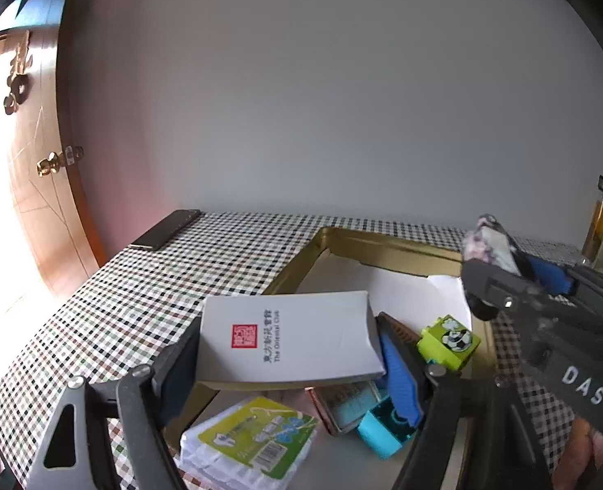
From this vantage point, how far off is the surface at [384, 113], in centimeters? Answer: 36.7 cm, roughly.
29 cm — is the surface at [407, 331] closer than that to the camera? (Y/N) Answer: Y
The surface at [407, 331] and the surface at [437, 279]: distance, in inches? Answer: Around 4.3 in, point to point.
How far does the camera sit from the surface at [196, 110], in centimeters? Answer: It's 42.5 cm away.
